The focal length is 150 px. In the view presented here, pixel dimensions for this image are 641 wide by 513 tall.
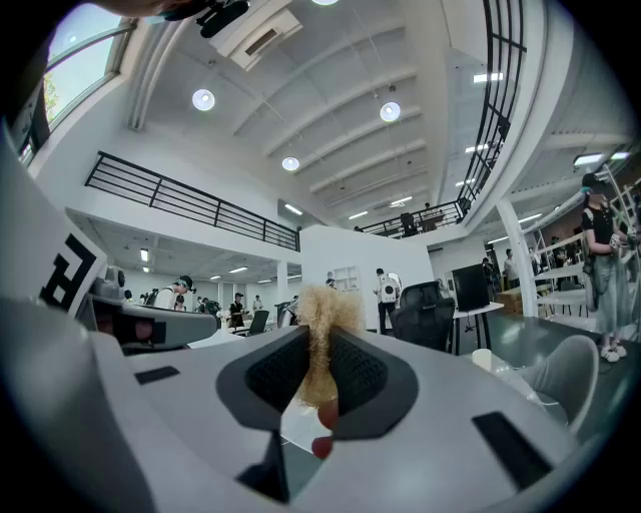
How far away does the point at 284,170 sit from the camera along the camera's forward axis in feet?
18.27

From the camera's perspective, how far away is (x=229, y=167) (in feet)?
12.29

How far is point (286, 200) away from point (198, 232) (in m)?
3.44

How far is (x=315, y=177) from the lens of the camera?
5988 mm

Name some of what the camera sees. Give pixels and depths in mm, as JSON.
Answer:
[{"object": "sponge", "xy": [321, 326], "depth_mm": 104}]

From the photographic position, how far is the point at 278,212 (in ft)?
18.21

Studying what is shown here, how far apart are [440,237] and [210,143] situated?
25.487 ft

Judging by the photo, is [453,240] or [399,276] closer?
[399,276]

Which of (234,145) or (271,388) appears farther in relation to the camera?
(234,145)

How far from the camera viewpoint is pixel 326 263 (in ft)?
15.39

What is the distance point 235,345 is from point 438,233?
5.88m

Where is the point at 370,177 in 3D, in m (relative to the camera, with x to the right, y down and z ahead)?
(2.097, -3.129, 5.784)

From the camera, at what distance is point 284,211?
5.82m

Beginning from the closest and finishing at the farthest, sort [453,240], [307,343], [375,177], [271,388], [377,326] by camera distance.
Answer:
[271,388] < [307,343] < [377,326] < [453,240] < [375,177]

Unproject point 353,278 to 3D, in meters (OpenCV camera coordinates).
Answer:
(0.928, 0.724, 4.155)

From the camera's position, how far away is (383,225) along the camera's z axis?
5603 millimetres

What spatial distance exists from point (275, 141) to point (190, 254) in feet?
14.36

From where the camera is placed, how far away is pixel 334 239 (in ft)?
15.54
